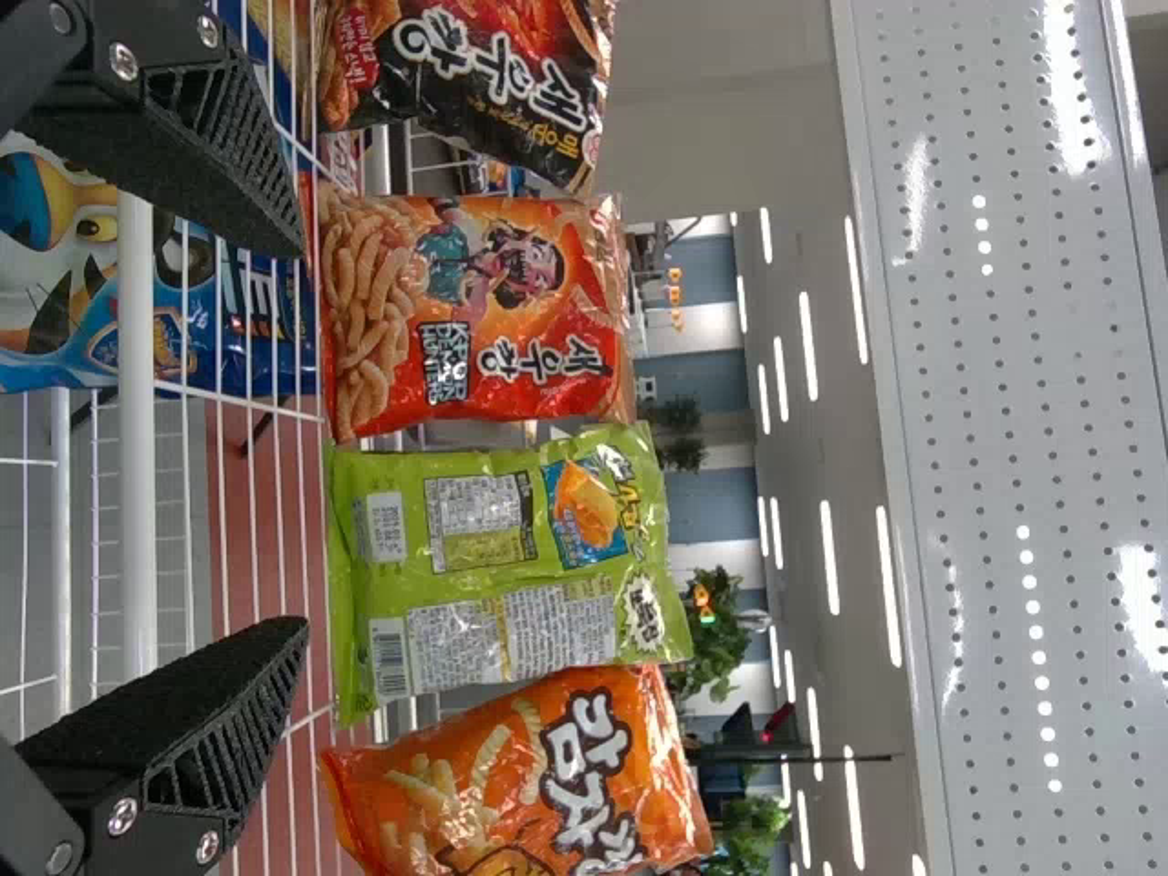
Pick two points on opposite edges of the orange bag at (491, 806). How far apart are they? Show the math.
Real size ≈ 21.1 cm
Edges: (349, 850), (681, 750)
Size in the image = √((681 - 349)² + (850 - 750)²) = 347 px
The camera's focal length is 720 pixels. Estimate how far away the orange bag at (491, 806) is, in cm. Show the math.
Depth = focal length · real size / size in the image = 720 · 21.1 / 347 = 43.8 cm
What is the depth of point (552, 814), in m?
0.42
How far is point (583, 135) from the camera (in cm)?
49.7
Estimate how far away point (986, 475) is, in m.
0.47
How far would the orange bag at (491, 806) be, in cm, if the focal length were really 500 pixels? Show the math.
Depth = focal length · real size / size in the image = 500 · 21.1 / 347 = 30.4 cm
